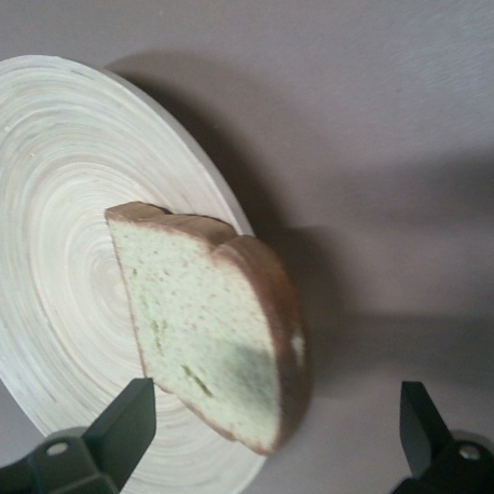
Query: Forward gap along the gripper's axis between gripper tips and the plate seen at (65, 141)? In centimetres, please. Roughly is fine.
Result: The plate seen at (65, 141): 11 cm.
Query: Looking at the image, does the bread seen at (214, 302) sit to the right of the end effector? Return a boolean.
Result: false
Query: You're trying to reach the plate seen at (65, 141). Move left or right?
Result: I'm going with left.
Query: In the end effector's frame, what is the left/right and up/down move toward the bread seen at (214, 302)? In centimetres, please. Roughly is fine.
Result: It's 3 cm to the left and 3 cm up in the gripper's frame.
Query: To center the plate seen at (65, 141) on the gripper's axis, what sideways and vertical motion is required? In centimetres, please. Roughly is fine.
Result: The sideways and vertical offset from the gripper's axis to the plate seen at (65, 141) is 14 cm to the left and 11 cm up.
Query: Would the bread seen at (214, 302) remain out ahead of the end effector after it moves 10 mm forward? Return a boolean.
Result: true
